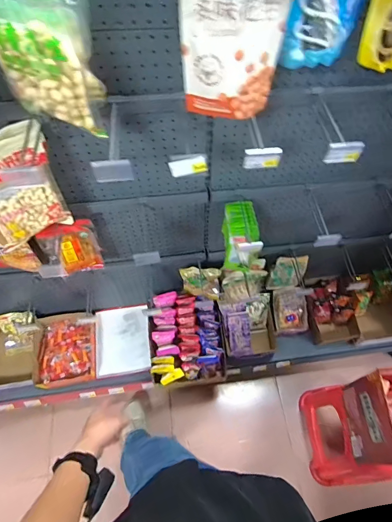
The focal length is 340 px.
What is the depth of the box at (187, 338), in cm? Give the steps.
Edge pixels: (173, 291), (173, 383)
Actual span ~ 38.9 cm
Span in the image = 383 - 291 = 92 px
Distance = focal length * actual span / span in the image = 340 * 38.9 / 92 = 143.8 cm
